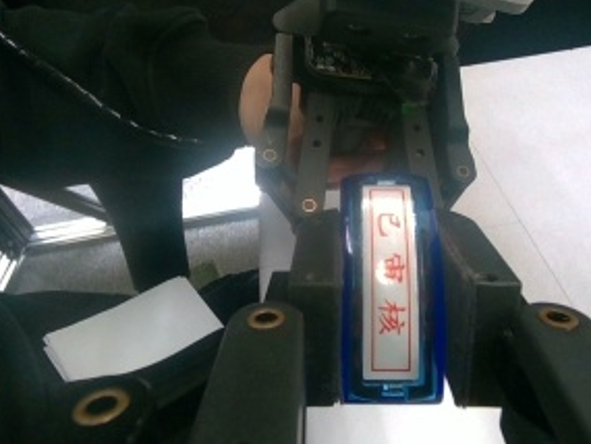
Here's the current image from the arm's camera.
Q: Can you tell if the stamp at x=392, y=293 is more than 20 centimetres away from the camera?
A: nope
Q: farther from camera: pixel x=585, y=11 or pixel x=171, y=272?
A: pixel x=585, y=11
Q: So is pixel x=54, y=34 further from the camera than 10 centimetres, would you say?
A: yep
Q: What's the camera's distance to pixel x=538, y=111? Roughly is fine. Write numbers in words.
A: forty-two centimetres
Q: I'd like the distance from the camera to pixel x=113, y=117. Roughly is fine. Write numbers in words.
A: twenty-nine centimetres
Q: Order pixel x=98, y=310 and pixel x=451, y=171 by distance to the camera: which is closest?
A: pixel x=451, y=171
